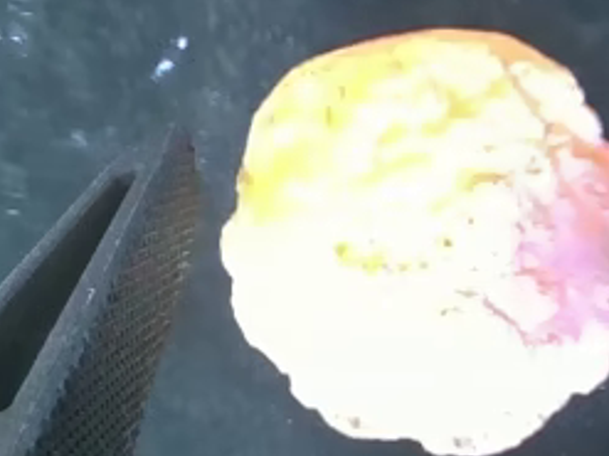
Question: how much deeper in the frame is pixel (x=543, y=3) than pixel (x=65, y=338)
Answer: About 4.8 centimeters.

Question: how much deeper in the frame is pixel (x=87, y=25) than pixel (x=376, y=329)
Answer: About 4.4 centimeters.

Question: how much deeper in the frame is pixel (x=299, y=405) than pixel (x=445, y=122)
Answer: About 7.7 centimeters.

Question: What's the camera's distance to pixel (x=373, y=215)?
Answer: Roughly 11.1 centimeters.

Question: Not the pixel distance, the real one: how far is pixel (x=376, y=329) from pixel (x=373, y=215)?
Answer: ~1.7 centimeters

